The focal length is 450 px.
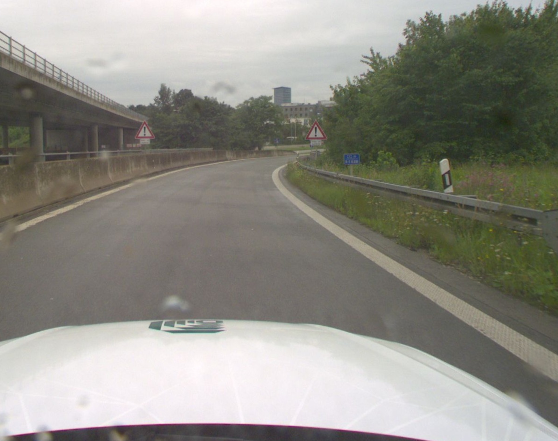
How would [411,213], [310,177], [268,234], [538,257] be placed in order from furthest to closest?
[310,177] > [411,213] > [268,234] > [538,257]

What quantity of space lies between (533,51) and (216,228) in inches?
750

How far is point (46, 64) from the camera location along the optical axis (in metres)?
26.3

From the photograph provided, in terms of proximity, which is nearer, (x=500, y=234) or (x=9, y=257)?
(x=9, y=257)

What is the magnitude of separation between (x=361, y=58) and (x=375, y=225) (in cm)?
2466

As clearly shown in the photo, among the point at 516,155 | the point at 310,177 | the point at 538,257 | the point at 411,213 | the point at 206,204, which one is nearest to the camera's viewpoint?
the point at 538,257

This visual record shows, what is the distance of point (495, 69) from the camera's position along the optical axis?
2085cm

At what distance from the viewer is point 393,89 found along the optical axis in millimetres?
22041

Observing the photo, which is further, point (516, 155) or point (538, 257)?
point (516, 155)

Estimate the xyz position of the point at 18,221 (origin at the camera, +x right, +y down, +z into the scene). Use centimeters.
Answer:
(-496, 9, 794)

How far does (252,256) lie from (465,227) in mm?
3165

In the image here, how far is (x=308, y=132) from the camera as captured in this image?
83.9 ft

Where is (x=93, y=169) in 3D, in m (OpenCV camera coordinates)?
(-6.03, -1.56, 13.89)

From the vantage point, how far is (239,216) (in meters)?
9.90

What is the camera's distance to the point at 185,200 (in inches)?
476

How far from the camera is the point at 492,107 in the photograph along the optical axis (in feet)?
68.4

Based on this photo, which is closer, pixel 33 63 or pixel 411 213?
pixel 411 213

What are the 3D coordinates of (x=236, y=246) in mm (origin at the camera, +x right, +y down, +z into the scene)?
(-683, 382, 6978)

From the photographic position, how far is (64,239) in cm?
677

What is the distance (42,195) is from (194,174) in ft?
44.1

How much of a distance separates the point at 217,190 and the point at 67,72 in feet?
82.2

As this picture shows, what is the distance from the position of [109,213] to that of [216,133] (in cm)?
4204

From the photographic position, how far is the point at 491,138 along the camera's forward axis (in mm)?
22331
